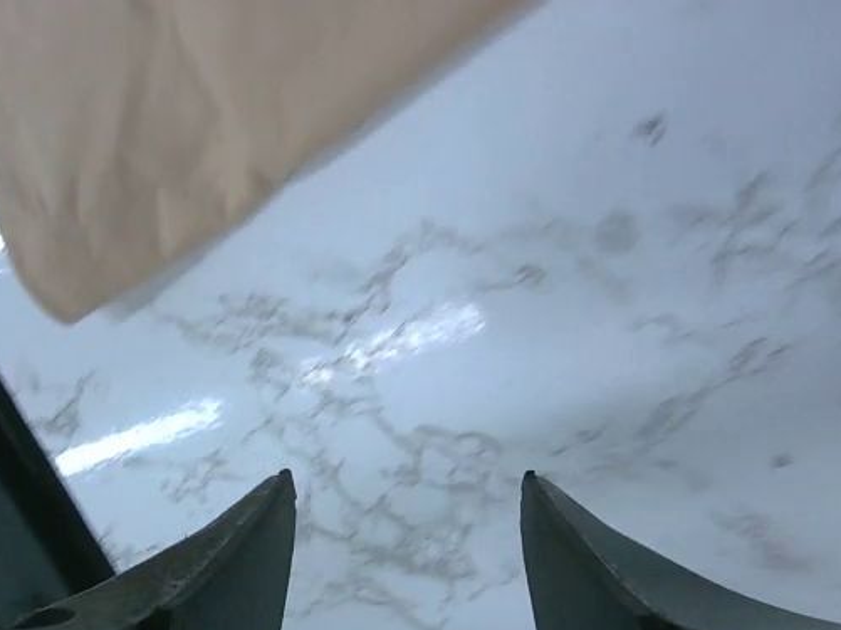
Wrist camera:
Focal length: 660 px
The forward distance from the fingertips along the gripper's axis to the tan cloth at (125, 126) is 145mm.
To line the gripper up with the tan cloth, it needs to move 100mm to the left.
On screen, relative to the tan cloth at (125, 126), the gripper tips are lower.
